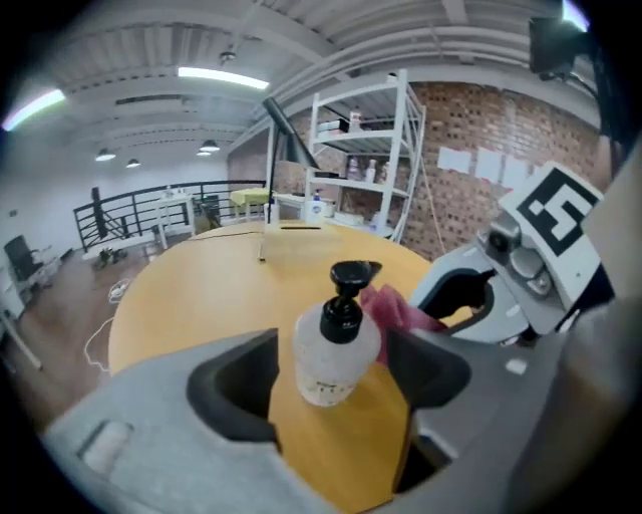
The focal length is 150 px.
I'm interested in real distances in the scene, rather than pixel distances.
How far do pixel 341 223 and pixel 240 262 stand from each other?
47.20 inches

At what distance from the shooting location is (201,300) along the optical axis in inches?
9.64

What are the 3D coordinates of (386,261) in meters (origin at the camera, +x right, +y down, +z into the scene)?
(0.207, 0.025, 0.505)

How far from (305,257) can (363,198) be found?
1618 millimetres

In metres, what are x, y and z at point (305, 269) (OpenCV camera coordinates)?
(-0.059, 0.041, 0.402)

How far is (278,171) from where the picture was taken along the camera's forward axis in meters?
2.906

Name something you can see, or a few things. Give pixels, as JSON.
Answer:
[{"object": "dispenser", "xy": [336, 345]}]

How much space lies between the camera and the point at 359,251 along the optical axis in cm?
55.4

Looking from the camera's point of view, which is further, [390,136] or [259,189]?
[259,189]

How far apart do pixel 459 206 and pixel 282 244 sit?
61.68 inches

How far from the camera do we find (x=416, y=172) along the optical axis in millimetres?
1252

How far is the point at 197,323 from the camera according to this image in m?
0.198

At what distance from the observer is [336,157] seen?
6.225 feet

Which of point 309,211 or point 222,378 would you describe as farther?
point 309,211

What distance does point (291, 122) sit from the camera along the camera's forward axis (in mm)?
2341

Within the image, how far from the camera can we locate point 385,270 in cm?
44.6

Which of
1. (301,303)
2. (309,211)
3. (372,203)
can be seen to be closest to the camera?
(301,303)

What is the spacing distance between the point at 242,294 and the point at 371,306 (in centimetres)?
27.4
